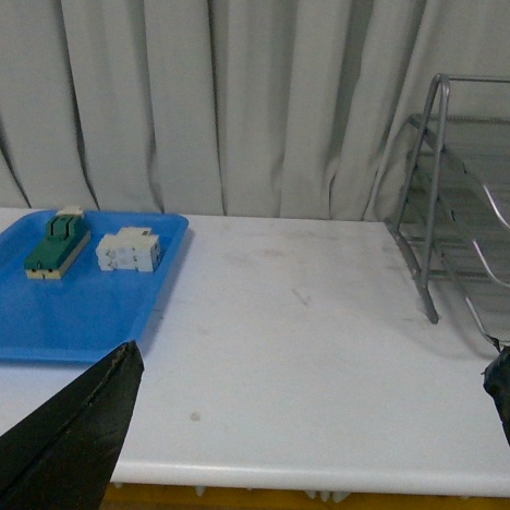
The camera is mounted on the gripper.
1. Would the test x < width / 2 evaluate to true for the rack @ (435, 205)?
No.
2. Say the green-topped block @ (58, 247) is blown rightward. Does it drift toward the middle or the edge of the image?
The middle.
